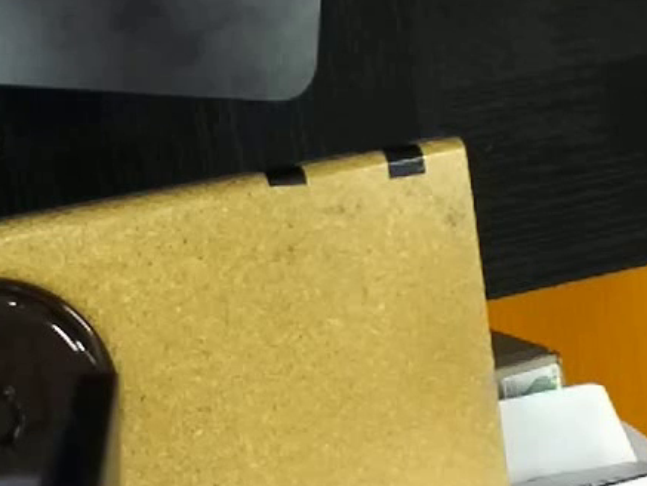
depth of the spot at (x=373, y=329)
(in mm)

From the viewpoint of this photo, the spot at (x=373, y=329) is 551 mm away.

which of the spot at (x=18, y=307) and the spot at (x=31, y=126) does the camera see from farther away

In terms of distance to the camera, between the spot at (x=18, y=307) and the spot at (x=31, y=126) the larger belongs to the spot at (x=31, y=126).

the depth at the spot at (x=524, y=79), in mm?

The depth at the spot at (x=524, y=79) is 1471 mm.

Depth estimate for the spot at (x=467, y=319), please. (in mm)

The spot at (x=467, y=319) has a depth from the camera of 567 mm.

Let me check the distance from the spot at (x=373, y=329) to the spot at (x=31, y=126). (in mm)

As the crow flies, the spot at (x=373, y=329) to the spot at (x=31, y=126) is 840 mm.

